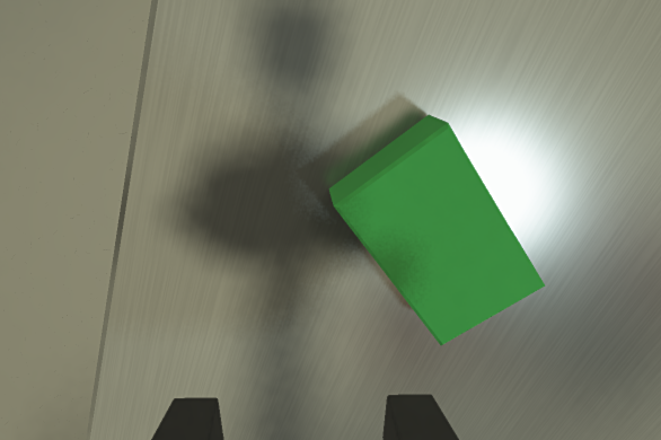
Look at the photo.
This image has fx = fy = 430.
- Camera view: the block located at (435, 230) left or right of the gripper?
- For the block located at (435, 230), it's right.
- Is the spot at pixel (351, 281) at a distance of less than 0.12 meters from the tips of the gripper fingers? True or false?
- True
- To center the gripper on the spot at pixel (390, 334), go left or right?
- Easy: right.
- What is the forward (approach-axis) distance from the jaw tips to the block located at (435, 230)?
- 3.1 centimeters or so.
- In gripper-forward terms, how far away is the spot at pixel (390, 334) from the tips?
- 4.5 centimeters in the pointing direction.
